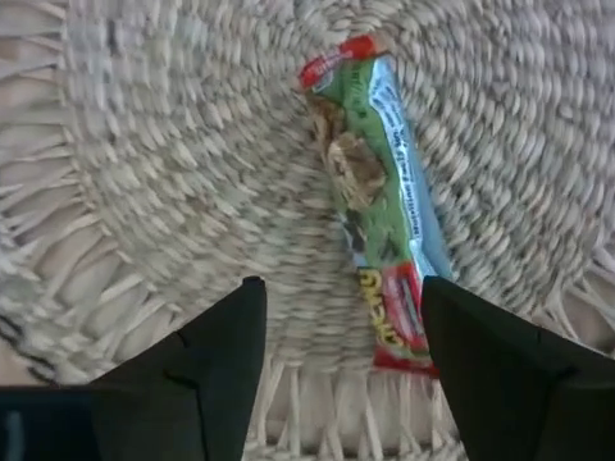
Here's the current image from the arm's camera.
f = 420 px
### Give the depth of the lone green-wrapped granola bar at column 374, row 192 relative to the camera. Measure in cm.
14.6 centimeters.

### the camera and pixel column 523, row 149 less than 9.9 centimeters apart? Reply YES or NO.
NO

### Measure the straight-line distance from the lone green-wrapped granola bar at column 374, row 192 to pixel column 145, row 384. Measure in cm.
Just about 10.6 centimeters.

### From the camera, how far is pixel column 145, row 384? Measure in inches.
It's roughly 2.2 inches from the lens.

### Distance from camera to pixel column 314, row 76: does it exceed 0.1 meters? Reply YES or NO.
YES

